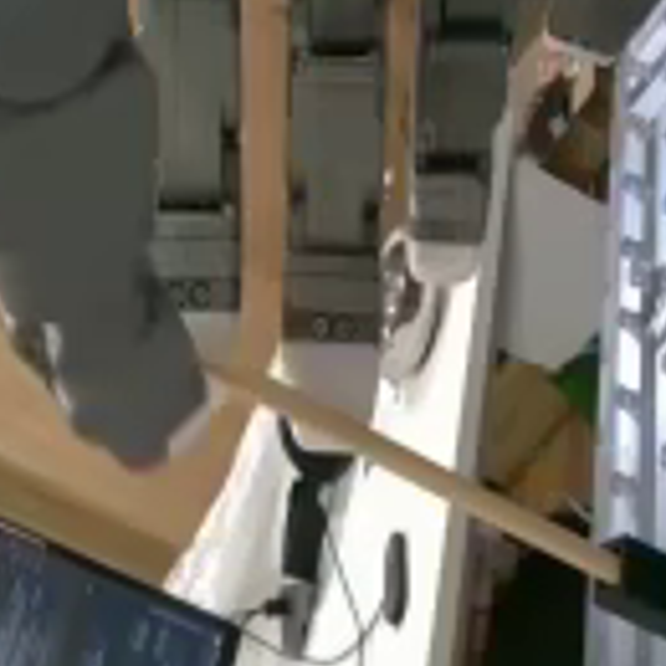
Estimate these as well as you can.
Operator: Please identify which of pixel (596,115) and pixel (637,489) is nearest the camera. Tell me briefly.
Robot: Pixel (637,489).
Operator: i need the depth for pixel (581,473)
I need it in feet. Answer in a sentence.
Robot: Its depth is about 5.5 feet.
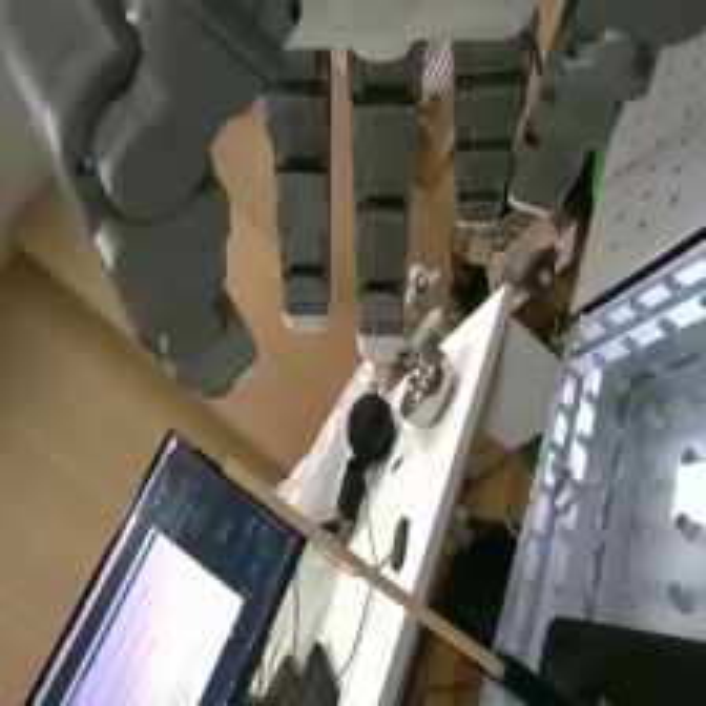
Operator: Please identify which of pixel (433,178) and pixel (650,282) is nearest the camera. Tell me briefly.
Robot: Pixel (650,282).
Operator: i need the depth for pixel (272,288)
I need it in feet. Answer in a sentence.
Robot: Its depth is about 8.8 feet.
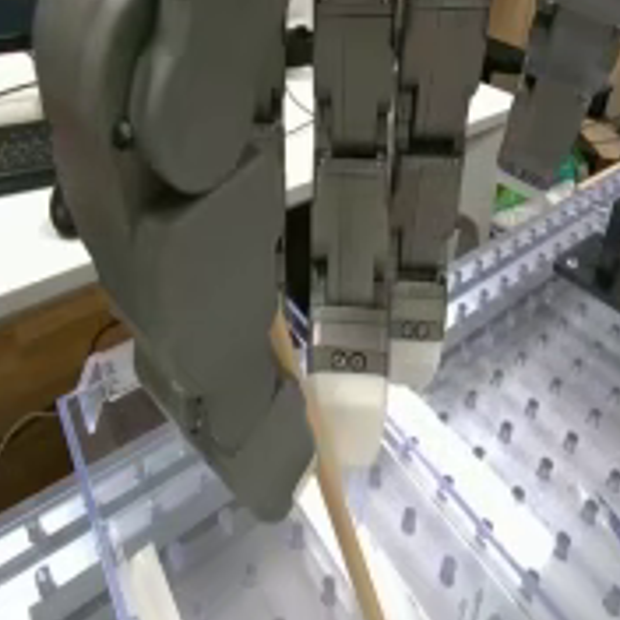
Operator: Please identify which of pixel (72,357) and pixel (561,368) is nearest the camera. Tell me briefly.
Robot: Pixel (561,368).
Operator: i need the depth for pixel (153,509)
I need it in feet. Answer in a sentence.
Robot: Its depth is about 0.8 feet.
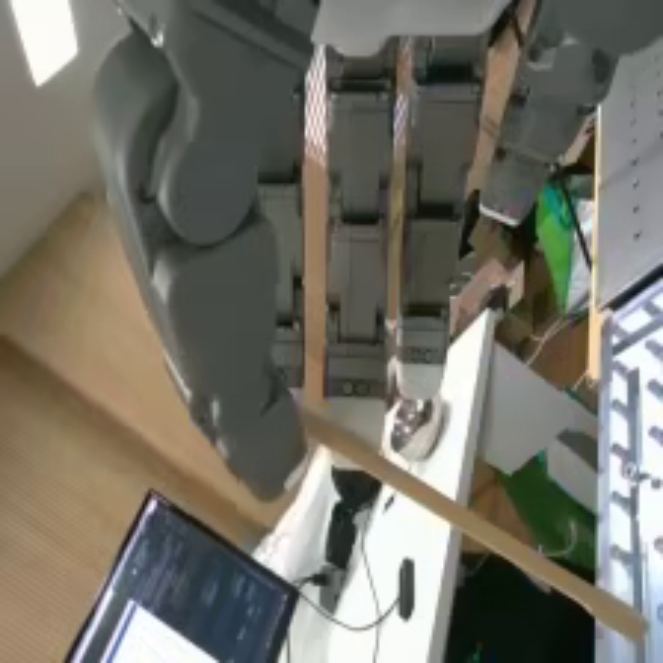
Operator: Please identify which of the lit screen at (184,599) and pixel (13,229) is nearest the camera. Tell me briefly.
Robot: The lit screen at (184,599).
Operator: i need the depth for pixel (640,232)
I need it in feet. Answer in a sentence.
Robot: Its depth is about 1.0 feet.
